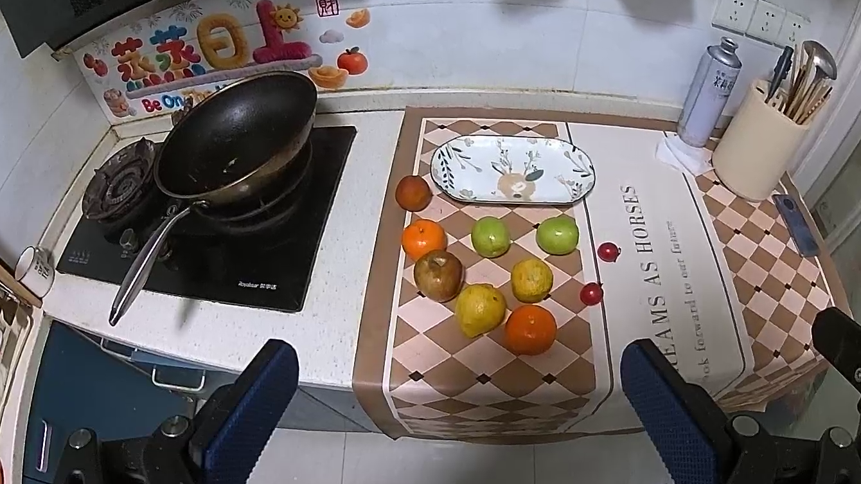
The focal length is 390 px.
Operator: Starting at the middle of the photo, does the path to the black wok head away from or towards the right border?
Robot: away from
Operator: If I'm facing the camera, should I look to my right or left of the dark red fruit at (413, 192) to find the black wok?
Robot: right
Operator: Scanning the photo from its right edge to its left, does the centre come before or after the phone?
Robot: after
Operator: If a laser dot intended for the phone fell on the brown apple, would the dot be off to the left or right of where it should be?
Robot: left
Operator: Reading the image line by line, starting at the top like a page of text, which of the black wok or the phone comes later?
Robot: the phone
